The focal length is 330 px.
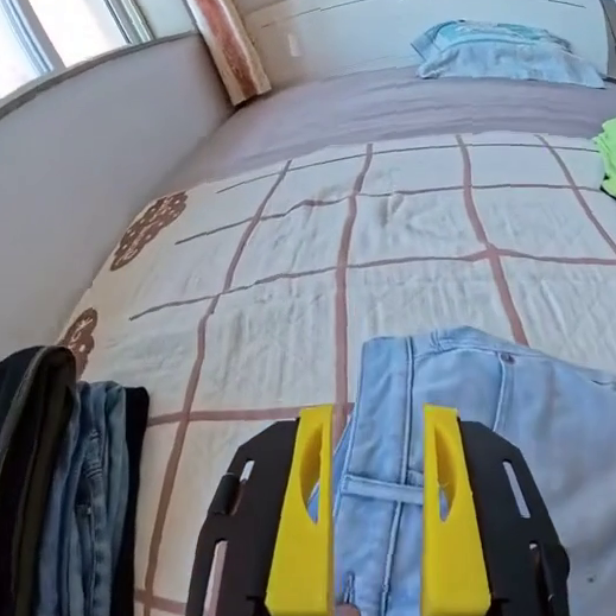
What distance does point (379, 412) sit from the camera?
273 mm

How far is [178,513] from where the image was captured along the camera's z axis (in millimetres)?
303

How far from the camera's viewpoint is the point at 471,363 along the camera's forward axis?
25.2cm

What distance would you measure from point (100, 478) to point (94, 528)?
0.057m

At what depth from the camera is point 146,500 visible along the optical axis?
330 millimetres

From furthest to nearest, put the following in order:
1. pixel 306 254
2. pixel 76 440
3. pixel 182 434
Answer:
pixel 306 254
pixel 182 434
pixel 76 440

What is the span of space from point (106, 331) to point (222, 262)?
266 millimetres

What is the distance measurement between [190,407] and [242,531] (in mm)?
369

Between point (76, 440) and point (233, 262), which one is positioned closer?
point (76, 440)

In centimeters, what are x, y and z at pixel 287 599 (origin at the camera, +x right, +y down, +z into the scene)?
(-0.6, 5.7, 4.9)

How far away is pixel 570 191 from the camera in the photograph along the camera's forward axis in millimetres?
493

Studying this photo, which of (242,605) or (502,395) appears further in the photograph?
(502,395)

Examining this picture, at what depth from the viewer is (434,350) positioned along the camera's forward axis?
11.01 inches

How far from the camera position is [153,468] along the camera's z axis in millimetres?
360

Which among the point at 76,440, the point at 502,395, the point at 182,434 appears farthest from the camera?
the point at 182,434

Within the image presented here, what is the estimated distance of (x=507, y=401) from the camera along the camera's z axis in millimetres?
227

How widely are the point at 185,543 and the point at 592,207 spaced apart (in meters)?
0.781

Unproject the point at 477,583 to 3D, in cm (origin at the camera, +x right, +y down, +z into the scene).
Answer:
(3.5, 5.5, 4.5)

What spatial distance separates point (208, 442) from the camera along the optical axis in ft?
1.175

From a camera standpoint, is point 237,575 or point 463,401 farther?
point 463,401

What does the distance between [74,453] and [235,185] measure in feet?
2.433

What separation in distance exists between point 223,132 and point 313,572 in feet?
5.642

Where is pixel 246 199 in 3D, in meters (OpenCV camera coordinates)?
(-0.144, -0.253, 0.774)
